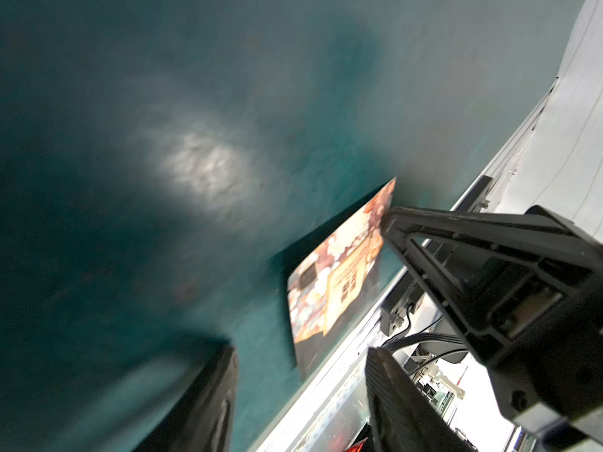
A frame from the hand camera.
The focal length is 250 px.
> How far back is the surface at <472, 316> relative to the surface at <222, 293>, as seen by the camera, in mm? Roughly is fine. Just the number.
51
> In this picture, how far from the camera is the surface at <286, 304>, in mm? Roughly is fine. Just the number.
113
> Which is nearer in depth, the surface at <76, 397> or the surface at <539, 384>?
surface at <76, 397>
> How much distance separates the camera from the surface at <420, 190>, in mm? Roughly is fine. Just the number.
166
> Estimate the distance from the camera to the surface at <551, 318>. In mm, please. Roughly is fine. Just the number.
111
